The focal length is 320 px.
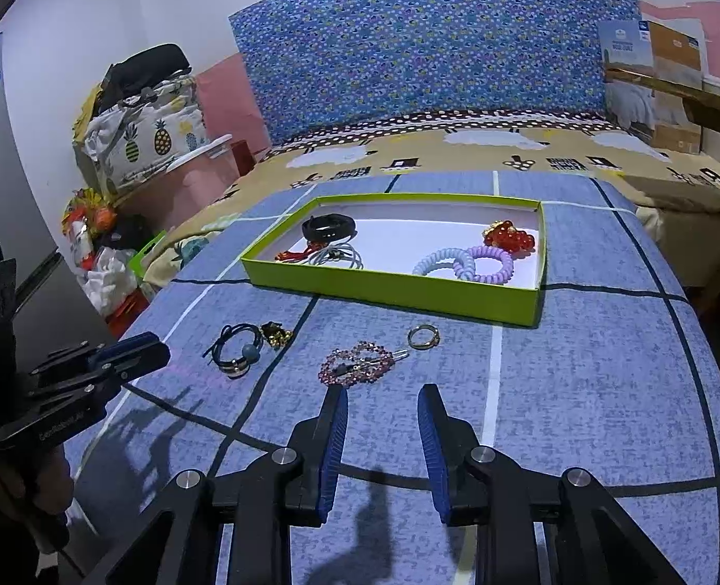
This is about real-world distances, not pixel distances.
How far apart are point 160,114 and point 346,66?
0.832 meters

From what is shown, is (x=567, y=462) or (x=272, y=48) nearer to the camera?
(x=567, y=462)

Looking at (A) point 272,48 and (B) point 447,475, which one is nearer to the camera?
(B) point 447,475

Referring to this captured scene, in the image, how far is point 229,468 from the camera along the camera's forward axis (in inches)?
6.51

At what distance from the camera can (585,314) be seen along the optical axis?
0.636 feet

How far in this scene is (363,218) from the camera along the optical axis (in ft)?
1.290

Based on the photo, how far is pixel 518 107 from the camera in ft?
3.727

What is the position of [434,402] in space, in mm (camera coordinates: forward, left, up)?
(100, -24, -36)

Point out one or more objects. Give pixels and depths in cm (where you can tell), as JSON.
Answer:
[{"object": "lime-green tray", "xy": [393, 293], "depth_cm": 24.2}, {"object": "blue checked cloth", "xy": [591, 360], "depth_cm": 16.4}, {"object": "ring", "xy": [423, 337]}, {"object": "pink beaded keychain", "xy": [354, 368], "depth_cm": 20.8}]

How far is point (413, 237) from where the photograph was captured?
33.2cm

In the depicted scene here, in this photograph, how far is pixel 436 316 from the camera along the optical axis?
0.765 feet

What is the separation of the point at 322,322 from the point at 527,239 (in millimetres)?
196

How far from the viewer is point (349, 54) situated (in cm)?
116.8

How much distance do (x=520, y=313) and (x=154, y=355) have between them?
0.816 feet

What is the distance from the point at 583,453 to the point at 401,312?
0.538ft

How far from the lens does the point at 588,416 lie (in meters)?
0.137

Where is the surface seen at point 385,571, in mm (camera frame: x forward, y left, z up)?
(105, -9, -126)

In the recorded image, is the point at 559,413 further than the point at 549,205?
No
